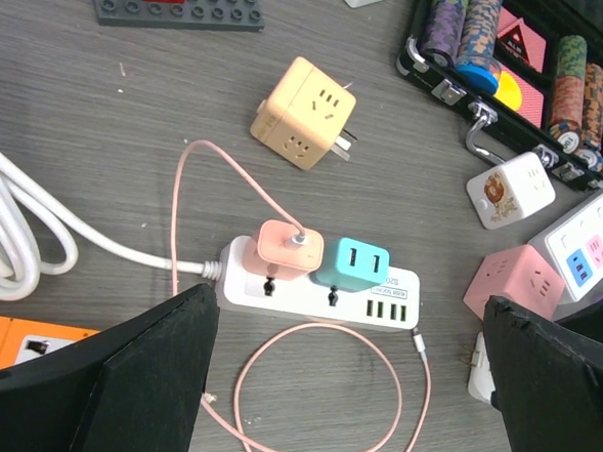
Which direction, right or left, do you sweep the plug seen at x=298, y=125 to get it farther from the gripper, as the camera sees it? Left
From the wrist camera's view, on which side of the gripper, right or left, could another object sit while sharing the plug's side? Left
